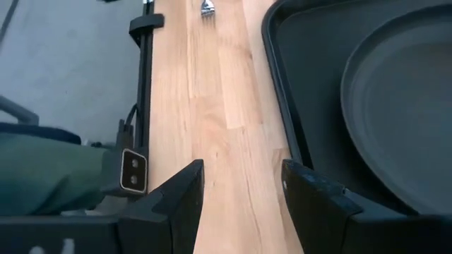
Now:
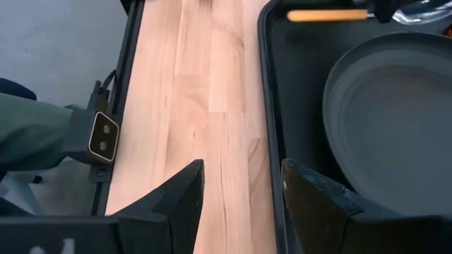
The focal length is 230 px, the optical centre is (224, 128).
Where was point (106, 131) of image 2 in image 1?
[134, 165]
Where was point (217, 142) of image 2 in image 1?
[240, 158]
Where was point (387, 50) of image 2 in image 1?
[407, 29]
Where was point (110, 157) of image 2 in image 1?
[142, 189]
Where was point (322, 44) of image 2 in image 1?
[333, 37]
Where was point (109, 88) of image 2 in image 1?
[132, 123]
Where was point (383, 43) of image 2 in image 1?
[401, 23]
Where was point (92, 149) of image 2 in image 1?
[124, 185]
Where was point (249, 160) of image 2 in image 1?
[274, 172]
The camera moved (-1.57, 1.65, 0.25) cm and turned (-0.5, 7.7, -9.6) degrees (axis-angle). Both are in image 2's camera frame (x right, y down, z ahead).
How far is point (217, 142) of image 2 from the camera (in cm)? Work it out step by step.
Same point in image 1: (240, 158)
Lens distortion: small
With the camera's turn undone = (240, 158) rotated by (0.5, -7.7, 9.6) degrees = (204, 156)
Shift in y = 156 - 142 = 14 px
Pixels from centre = 156 - 128 = 28 px
Depth = (focal length * move down - pixels from centre * move ahead) / shift = (230 * 1.65 - 28 * 0.25) / 14 = (379.5 - 7) / 14 = 372.5 / 14 = 26.6 cm
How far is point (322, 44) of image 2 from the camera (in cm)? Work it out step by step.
Same point in image 1: (333, 37)
Lens distortion: small
With the camera's turn undone = (333, 37) rotated by (0.5, -7.7, 9.6) degrees = (310, 56)
Shift in x = 310 - 322 = -12 px
Pixels from centre = 310 - 224 = 86 px
Depth = (focal length * move right - pixels from centre * move ahead) / shift = (230 * (-1.57) - 86 * 0.25) / (-12) = (-361.1 - 21.5) / (-12) = -382.6 / (-12) = 31.9 cm
